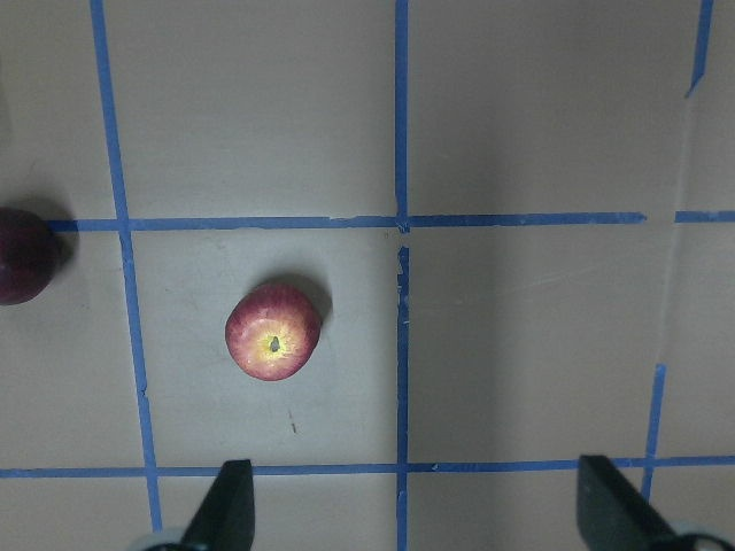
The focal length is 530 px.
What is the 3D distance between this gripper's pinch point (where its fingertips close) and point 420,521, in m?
0.410

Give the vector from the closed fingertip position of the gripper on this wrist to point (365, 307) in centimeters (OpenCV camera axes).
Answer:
(-1.7, -3.1, 31.4)

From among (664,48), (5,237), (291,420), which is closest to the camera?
(5,237)

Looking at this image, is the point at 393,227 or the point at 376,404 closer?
the point at 393,227

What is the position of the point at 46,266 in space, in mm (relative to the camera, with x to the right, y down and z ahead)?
(-260, -9, 426)

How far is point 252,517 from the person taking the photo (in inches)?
5.71

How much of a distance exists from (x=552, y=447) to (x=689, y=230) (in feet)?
0.762

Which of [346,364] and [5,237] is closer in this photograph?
[5,237]

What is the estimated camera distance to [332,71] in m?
0.428

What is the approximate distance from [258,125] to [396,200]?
129 mm

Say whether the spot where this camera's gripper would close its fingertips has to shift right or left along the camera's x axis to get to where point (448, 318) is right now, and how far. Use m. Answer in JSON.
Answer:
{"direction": "right", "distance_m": 0.057}

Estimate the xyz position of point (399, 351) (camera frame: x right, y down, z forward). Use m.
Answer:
(0.026, 0.068, 0.485)

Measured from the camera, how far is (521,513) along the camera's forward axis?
525 millimetres

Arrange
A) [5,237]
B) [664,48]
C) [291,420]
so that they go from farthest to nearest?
[291,420] → [664,48] → [5,237]

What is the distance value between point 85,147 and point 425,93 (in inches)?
11.17

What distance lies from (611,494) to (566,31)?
40.1 centimetres

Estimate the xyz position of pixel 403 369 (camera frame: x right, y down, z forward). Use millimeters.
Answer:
(30, 84, 488)

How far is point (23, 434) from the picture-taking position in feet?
1.632

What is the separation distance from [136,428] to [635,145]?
51.0cm

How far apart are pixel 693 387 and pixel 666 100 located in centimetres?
26.2

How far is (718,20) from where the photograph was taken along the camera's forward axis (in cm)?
42.1

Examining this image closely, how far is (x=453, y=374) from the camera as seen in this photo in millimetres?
490

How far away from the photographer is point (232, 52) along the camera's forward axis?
424mm

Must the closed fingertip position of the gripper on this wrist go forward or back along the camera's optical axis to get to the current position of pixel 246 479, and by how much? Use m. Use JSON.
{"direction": "back", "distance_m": 0.022}

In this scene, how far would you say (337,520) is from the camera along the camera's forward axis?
52.4cm

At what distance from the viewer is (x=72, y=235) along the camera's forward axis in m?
0.458
